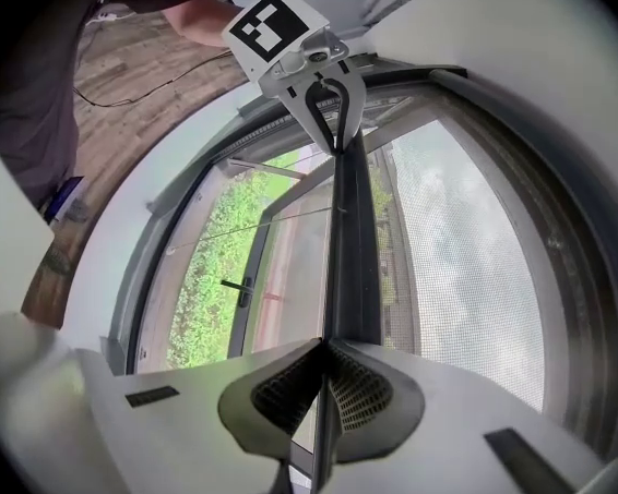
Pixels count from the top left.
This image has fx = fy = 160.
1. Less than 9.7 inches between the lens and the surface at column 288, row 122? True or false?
False.
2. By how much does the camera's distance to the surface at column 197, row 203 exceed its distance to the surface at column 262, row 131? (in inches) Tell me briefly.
Looks like 2.8 inches.
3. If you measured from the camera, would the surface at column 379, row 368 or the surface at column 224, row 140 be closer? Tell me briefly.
The surface at column 379, row 368.
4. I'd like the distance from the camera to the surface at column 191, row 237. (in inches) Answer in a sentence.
Its depth is about 20.2 inches.
